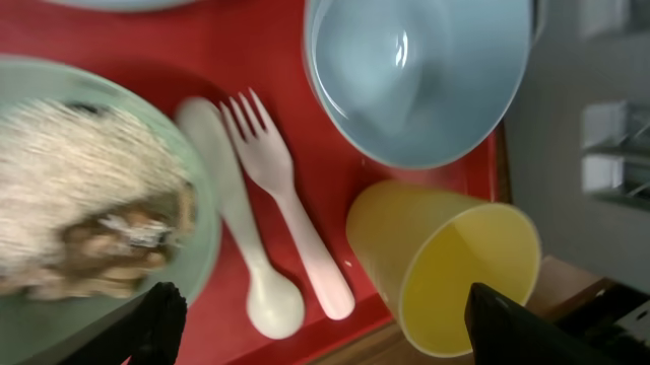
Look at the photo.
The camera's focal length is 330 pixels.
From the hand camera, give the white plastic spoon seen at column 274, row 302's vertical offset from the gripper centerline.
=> 8cm down
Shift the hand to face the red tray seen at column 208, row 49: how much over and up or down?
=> 6cm to the left / 6cm up
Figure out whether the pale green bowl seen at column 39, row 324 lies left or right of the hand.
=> left
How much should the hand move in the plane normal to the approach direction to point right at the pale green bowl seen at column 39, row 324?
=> 12cm to the left / 5cm down
